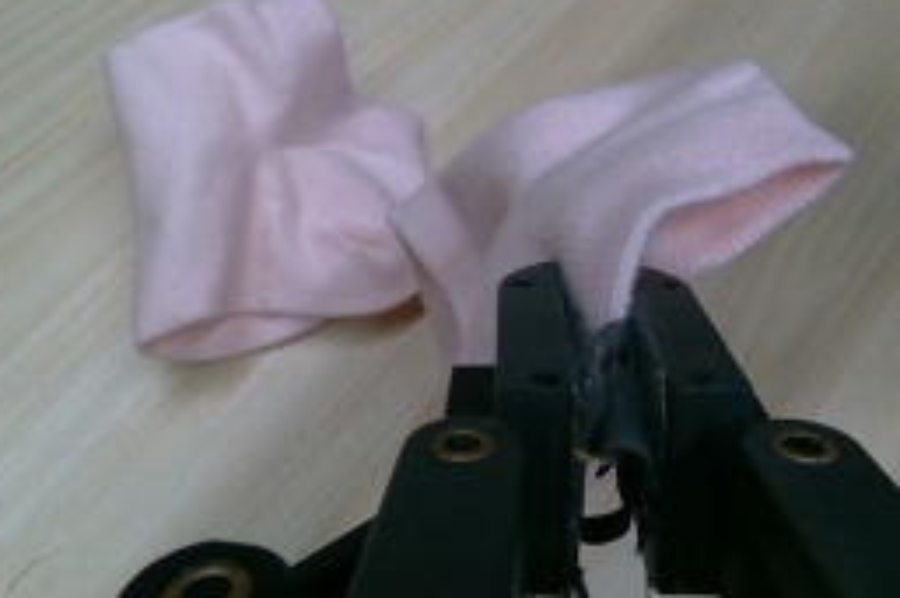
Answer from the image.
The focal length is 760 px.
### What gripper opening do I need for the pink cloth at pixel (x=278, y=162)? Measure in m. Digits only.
0.081

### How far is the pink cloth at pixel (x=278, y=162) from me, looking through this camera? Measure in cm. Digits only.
20.7

